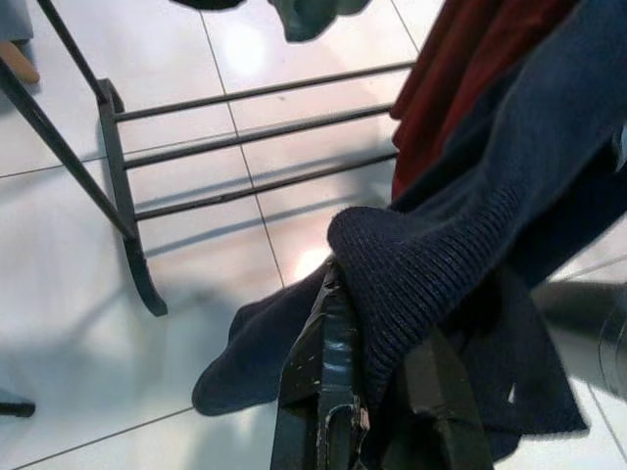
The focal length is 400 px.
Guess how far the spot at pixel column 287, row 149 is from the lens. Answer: Approx. 0.839 m.
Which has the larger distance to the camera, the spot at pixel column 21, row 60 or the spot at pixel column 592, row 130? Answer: The spot at pixel column 21, row 60.
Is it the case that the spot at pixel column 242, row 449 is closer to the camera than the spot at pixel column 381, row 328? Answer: No.
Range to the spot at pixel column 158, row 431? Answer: Approx. 0.579 m.
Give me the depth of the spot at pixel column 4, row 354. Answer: Approx. 0.589 m.
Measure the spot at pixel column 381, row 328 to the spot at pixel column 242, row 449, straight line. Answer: Approx. 0.589 m.
